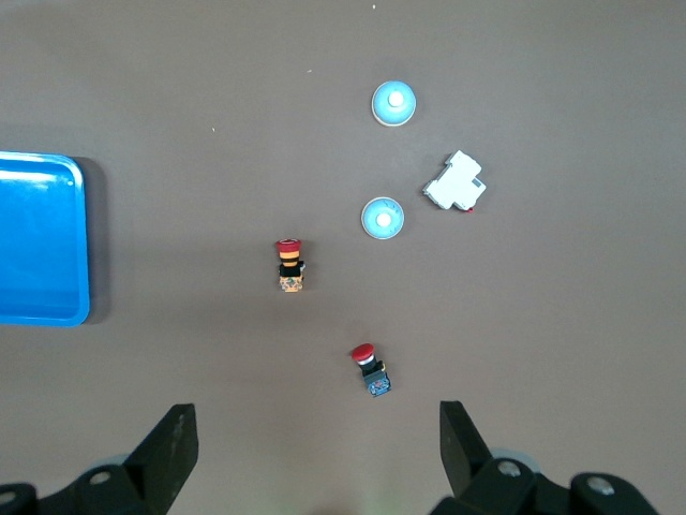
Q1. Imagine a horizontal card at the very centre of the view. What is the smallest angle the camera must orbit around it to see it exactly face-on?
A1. ~9°

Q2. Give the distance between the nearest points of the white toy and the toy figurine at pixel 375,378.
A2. ~23.7 cm

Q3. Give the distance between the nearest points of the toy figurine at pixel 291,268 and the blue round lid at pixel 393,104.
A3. ~21.1 cm

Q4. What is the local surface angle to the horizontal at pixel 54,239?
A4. ~1°

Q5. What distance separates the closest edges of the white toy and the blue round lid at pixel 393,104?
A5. ~8.2 cm

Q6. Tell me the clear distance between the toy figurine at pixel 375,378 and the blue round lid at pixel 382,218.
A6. ~16.9 cm

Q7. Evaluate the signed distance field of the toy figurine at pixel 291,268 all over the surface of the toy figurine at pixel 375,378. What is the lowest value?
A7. ~12.9 cm

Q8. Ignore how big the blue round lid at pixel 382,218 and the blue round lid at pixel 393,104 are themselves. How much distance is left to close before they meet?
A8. ~10.6 cm

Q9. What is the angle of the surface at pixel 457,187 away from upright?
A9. ~89°

